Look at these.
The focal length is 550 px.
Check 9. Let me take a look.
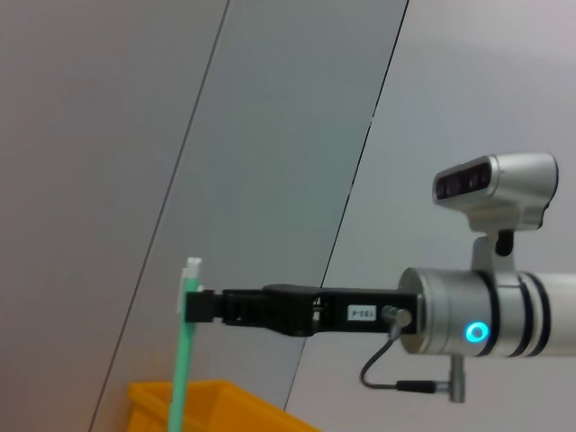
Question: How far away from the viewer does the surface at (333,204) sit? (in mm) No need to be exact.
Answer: 805 millimeters

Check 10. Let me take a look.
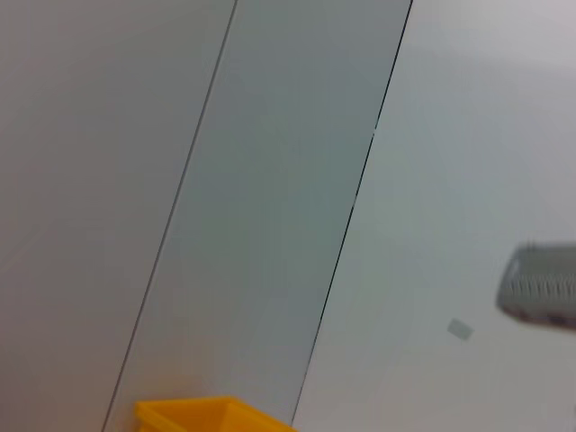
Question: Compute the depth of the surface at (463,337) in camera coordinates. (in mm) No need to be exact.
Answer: 736 millimeters

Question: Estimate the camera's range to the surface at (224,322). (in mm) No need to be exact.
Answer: 603 millimeters

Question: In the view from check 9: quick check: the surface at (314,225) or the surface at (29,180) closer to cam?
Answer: the surface at (29,180)

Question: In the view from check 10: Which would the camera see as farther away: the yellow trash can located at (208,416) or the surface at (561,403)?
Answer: the surface at (561,403)

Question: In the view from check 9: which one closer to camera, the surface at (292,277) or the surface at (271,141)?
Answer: the surface at (271,141)

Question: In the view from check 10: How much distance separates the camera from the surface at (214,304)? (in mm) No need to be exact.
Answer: 581 millimeters

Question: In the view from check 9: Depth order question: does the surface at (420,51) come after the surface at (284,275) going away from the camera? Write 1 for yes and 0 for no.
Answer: 1

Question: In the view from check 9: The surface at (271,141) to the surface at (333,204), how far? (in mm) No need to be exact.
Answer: 211 millimeters

